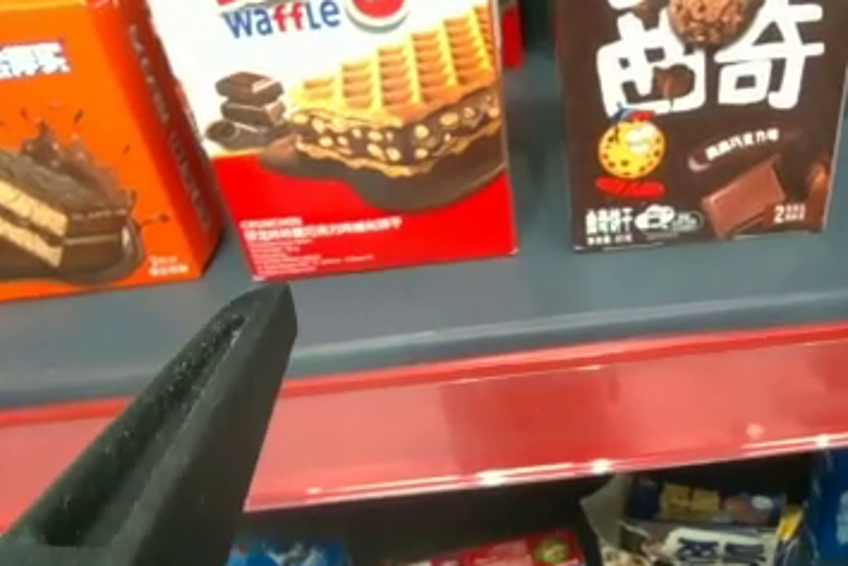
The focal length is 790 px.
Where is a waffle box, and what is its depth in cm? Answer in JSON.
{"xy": [334, 77], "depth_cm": 24.1}
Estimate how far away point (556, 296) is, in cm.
26.5
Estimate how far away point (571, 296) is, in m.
0.26
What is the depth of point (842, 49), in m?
0.24
